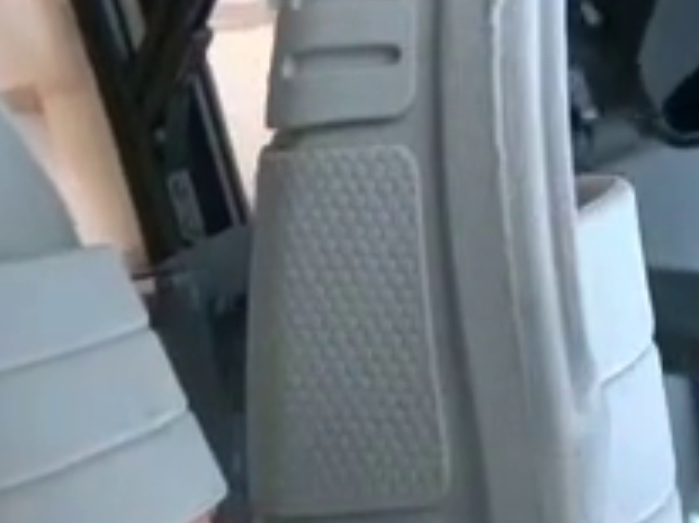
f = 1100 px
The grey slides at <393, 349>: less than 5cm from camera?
No.
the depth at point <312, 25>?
Its depth is about 8.8cm.
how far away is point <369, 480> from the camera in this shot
It's about 8.1cm away.
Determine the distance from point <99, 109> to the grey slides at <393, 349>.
Around 50.6cm, point to point.
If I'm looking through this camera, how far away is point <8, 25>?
Roughly 51.6cm.
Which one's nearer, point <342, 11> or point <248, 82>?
Point <342, 11> is closest.
